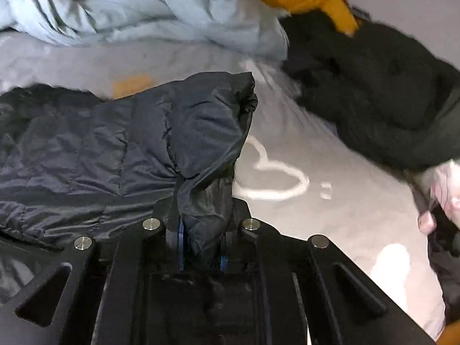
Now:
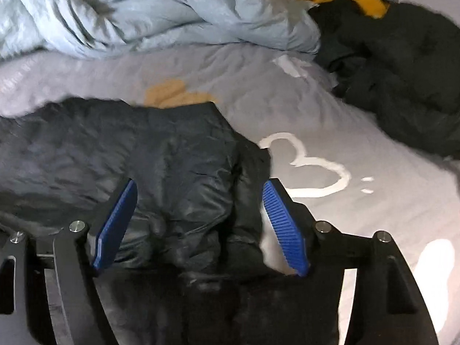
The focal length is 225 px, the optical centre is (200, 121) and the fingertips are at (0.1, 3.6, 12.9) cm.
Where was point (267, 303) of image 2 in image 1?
[240, 294]
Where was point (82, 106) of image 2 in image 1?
[51, 94]
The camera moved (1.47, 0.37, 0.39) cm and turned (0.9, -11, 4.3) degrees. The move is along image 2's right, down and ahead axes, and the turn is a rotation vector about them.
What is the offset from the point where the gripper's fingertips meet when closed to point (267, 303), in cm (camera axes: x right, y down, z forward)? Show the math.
Same point in image 1: (240, 294)
Lens distortion: too large to triangulate
Depth by eye ≈ 10.3 cm
Right of the camera ≈ 4.3 cm
Down from the camera ≈ 11.5 cm
Offset = (right, down, depth) − fingertips = (4.3, 11.5, 10.3) − (0.1, 3.6, 12.9) = (4.2, 7.9, -2.6) cm
Between the fingers? no
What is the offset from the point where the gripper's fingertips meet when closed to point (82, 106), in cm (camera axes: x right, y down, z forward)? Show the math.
Same point in image 1: (51, 94)
Lens distortion: too large to triangulate
Depth by eye ≈ 31.2 cm
Right of the camera ≈ -18.2 cm
Down from the camera ≈ -2.4 cm
Offset = (right, down, depth) − fingertips = (-18.2, -2.4, 31.2) − (0.1, 3.6, 12.9) = (-18.3, -6.0, 18.3) cm
Between the fingers? no
